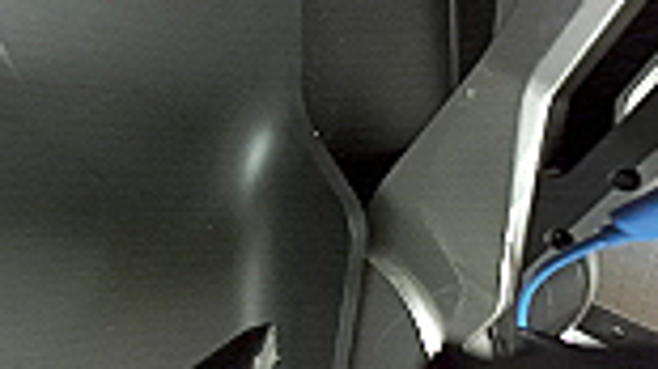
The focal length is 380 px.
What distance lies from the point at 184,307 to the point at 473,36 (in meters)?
0.290

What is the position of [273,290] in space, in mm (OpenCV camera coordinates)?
(-28, 53, 189)

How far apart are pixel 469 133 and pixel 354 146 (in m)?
0.109

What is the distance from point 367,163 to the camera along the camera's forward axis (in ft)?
0.887

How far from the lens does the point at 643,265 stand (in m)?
1.270

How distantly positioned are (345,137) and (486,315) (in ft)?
0.463

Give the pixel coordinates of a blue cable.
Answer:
[562,260]

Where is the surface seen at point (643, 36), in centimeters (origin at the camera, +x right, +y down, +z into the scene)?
(15.9, -7.5, 19.8)

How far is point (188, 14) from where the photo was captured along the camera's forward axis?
151 millimetres

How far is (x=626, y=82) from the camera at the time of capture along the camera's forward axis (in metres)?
0.205

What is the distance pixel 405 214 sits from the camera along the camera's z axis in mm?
176

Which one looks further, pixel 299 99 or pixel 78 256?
pixel 299 99

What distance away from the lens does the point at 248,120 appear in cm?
17.5

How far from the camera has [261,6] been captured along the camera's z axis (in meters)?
0.171

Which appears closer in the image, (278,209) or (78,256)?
(78,256)

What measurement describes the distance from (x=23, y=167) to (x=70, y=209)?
0.020 metres

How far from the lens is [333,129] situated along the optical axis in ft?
0.807

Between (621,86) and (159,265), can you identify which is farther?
(621,86)
